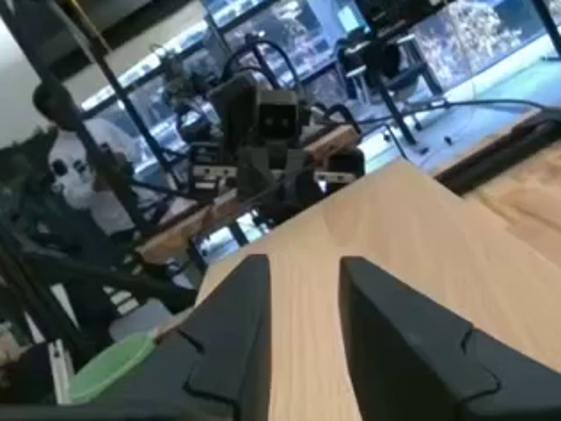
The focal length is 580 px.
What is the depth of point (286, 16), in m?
4.25
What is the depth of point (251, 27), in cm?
426.3
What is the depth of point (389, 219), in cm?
39.5
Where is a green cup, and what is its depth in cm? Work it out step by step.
Position in the image: (107, 366)
Opposite edges: (70, 396), (150, 334)
Size in the image = √((150 - 70)² + (396 - 334)²) = 101 px
Actual size ≈ 8.8 cm
Distance = focal length × actual size / size in the image = 580 × 8.8 / 101 = 50.5 cm
